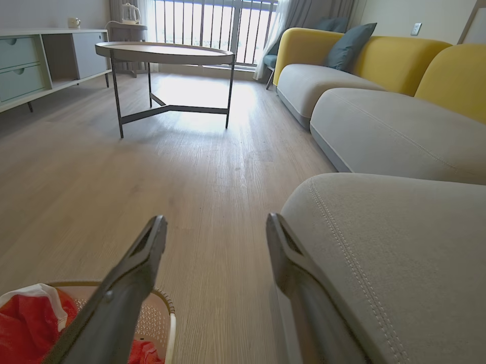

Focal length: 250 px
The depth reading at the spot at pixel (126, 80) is 263 cm.
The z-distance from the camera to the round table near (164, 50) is 127 cm.
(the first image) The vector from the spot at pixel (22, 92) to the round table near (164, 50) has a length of 86 cm.
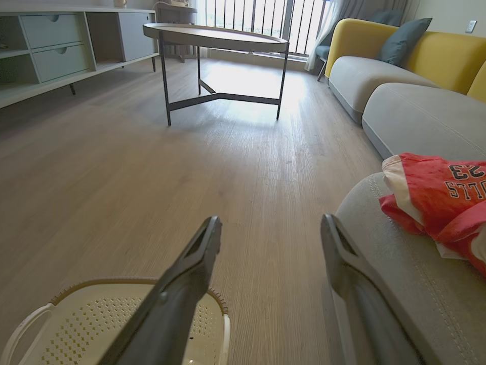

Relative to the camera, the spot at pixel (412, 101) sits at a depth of 103 cm.
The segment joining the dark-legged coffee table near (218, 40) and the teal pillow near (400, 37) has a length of 177 cm.
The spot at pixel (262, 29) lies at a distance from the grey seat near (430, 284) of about 376 cm.
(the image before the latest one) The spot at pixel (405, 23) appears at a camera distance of 217 cm.
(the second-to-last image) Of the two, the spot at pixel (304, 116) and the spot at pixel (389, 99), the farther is the spot at pixel (304, 116).
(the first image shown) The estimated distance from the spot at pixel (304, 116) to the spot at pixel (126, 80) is 201 cm.
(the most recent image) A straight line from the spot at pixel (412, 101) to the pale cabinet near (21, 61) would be 180 cm long.
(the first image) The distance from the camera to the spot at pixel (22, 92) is 126 cm.
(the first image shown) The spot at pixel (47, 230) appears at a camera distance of 73 cm.
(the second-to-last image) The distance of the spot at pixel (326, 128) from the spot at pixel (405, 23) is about 159 cm.
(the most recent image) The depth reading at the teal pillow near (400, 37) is 200 cm.
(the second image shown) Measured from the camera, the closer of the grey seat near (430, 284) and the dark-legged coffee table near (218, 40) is the grey seat.
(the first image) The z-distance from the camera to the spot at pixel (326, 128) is 138 cm.
